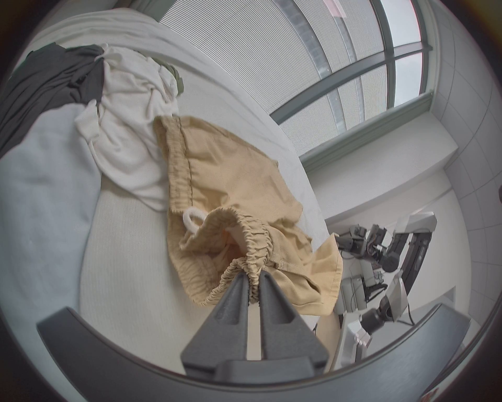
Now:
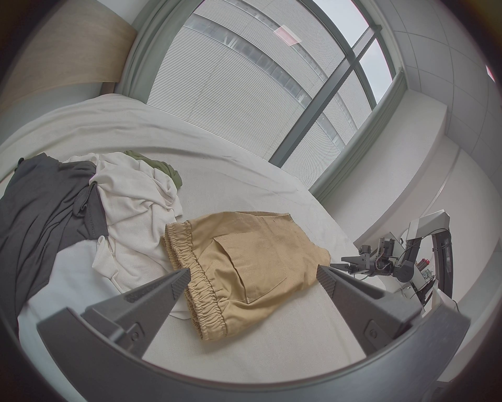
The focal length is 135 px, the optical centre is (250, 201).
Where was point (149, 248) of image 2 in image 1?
[140, 123]
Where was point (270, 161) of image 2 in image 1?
[270, 115]
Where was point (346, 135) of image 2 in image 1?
[351, 121]
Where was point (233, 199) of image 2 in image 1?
[228, 125]
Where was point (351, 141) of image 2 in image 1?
[353, 128]
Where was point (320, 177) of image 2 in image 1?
[312, 149]
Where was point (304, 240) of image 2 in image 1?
[284, 189]
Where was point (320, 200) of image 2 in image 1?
[305, 169]
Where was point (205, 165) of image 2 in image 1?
[208, 87]
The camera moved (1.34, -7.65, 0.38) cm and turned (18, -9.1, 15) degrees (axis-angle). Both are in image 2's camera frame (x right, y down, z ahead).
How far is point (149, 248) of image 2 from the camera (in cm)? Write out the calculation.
Match in image 1: (140, 123)
Lens distortion: too large to triangulate
Depth: about 14.7 cm
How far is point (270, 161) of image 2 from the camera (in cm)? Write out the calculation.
Match in image 1: (270, 115)
Lens distortion: too large to triangulate
Depth: about 149.0 cm
